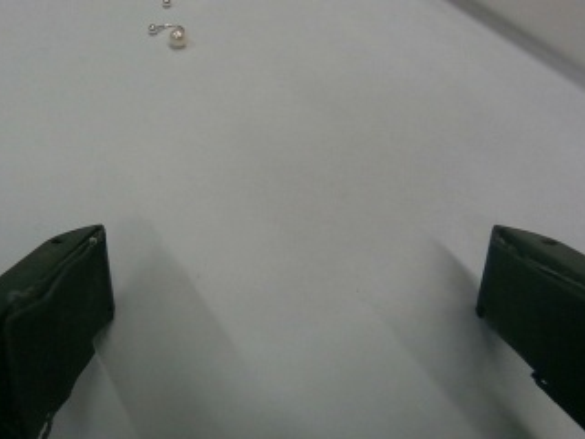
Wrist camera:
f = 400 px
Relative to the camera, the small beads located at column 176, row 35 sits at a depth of 5.7 in.
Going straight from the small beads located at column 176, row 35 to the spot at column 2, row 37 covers 2.5 in.
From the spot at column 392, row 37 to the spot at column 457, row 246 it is 3.3 in.
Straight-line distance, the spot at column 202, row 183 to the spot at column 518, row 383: 3.9 in.
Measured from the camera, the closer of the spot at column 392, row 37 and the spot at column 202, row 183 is the spot at column 202, row 183.
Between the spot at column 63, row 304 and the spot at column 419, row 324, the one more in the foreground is the spot at column 63, row 304.
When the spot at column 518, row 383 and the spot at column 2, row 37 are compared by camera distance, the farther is the spot at column 2, row 37.
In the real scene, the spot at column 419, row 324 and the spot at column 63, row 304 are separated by 3.3 in, point to point.
